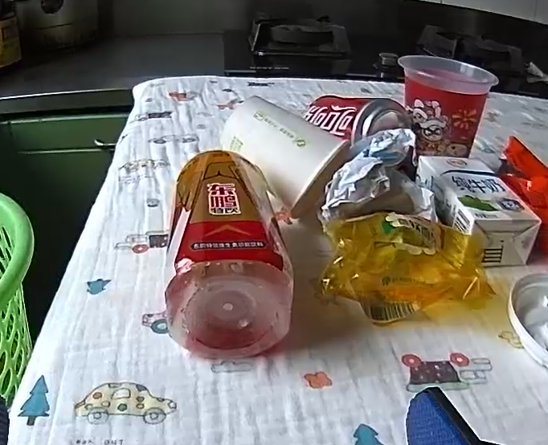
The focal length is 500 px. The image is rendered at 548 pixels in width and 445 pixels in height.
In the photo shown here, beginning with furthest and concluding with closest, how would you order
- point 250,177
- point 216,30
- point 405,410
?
point 216,30, point 250,177, point 405,410

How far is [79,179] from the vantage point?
2.760ft

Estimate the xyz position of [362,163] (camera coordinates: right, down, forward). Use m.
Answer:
(0.061, -0.041, 0.337)

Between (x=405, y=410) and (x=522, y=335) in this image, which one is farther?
(x=522, y=335)

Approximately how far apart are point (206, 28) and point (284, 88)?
615 millimetres

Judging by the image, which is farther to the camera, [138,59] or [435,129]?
[138,59]

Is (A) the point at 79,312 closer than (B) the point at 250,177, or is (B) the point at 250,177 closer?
(A) the point at 79,312

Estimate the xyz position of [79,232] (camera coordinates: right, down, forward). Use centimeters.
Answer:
(-36.9, 1.7, 89.2)

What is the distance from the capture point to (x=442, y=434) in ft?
0.313

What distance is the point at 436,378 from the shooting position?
25.9 cm

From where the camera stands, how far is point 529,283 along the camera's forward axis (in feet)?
1.023

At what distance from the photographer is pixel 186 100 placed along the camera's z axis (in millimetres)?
659

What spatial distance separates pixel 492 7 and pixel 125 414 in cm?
144.7

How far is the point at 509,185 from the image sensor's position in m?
0.379

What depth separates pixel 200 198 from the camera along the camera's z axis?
11.32 inches

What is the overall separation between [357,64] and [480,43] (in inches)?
13.52

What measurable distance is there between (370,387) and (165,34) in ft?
3.754

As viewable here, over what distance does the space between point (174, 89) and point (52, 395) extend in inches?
21.21

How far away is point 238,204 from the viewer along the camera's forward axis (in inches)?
11.11

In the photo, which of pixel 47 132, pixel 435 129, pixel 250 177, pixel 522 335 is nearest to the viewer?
pixel 522 335

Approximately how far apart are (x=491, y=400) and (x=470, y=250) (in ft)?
0.314

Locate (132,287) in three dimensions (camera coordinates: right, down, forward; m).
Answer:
(-0.092, 0.042, 0.313)

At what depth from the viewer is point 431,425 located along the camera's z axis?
4.00 inches
